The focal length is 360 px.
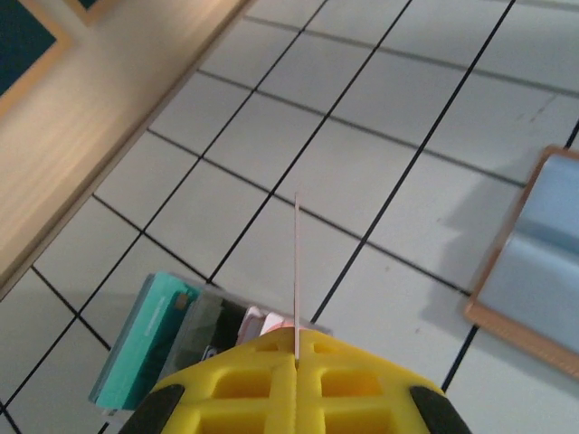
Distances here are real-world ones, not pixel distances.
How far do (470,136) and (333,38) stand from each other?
19.9 cm

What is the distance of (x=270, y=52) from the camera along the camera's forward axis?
42.8cm

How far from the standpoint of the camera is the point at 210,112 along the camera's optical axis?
41.3 cm

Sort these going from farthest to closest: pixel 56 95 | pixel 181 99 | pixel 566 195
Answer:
pixel 181 99 → pixel 56 95 → pixel 566 195

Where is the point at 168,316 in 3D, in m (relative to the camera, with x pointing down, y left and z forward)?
(0.068, 0.084, 0.250)

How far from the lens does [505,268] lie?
0.251 m

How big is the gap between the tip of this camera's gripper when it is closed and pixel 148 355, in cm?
18.3

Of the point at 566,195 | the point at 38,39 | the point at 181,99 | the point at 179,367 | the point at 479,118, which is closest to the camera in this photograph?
the point at 179,367

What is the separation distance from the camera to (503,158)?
293 mm

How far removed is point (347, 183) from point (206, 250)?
14.5 cm

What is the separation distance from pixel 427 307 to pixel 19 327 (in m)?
0.390

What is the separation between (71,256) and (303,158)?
0.267 meters

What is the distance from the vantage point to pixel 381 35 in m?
0.390

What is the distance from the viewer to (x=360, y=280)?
0.932 feet

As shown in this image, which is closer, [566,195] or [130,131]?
[566,195]

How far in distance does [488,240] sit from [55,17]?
0.442 meters

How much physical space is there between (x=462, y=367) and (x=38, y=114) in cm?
45.1

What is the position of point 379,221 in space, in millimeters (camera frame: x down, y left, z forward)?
(2, -77, 301)

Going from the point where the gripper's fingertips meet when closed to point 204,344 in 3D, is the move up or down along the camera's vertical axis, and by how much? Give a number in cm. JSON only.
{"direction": "down", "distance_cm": 5.1}

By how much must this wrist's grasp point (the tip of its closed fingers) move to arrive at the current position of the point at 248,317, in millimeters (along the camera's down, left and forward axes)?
(33, 28, 148)

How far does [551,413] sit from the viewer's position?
21.7 centimetres

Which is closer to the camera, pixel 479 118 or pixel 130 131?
pixel 479 118

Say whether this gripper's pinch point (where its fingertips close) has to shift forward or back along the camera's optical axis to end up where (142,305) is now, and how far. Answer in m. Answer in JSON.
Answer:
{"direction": "forward", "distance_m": 0.143}

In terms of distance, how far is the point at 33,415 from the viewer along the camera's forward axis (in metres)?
0.314

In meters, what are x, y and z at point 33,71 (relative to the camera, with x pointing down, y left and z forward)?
(-0.146, 0.252, 0.351)

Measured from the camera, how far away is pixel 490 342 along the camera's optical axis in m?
0.241

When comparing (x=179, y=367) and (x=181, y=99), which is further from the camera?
(x=181, y=99)
